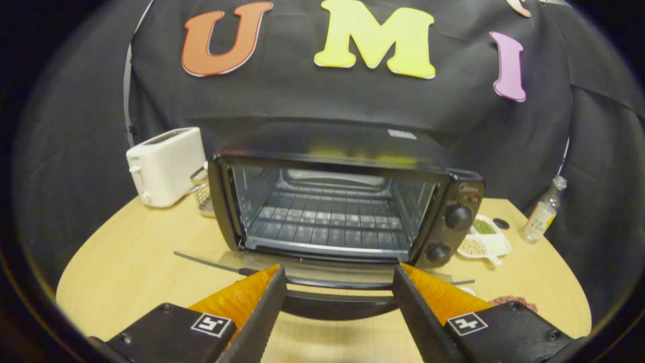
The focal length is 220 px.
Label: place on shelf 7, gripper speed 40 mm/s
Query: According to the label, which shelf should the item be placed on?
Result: The item should be placed on shelf 7.
Query: Report the depth value at the spot at pixel (345, 85). Tell me briefly.
Result: Close to 54.3 centimetres.
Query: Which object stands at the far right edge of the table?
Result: It is a clear bottle with a label on it.
Query: I want to know how far the point at (328, 216) is from the camera. Tell me briefly.
Result: The camera is 38.7 centimetres from the point at (328, 216).
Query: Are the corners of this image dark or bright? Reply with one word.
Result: Dark
Query: So how far away from us is the spot at pixel (404, 78) in this picture? Tell me briefly.
Result: Close to 51.7 centimetres.
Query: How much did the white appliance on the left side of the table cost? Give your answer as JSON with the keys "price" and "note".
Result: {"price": null, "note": "The price can't be told from the photo."}
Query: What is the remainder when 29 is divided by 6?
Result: The remainder is 5.
